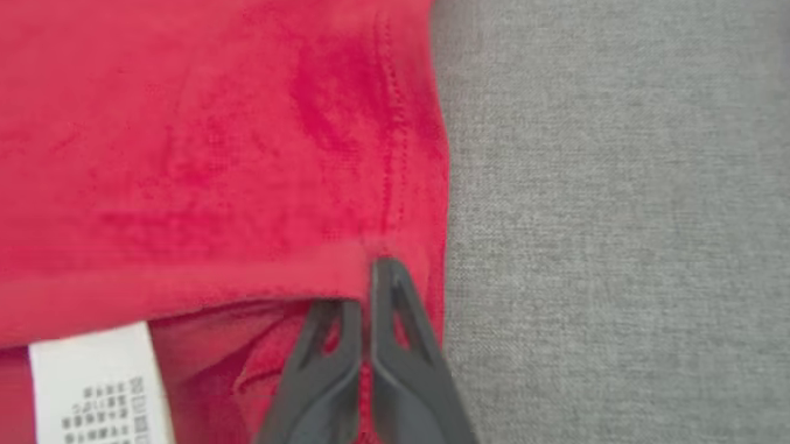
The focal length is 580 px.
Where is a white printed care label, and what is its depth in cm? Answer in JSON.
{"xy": [104, 418], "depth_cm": 9.8}
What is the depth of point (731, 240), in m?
0.142
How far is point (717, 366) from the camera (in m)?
0.132
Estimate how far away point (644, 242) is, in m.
0.145
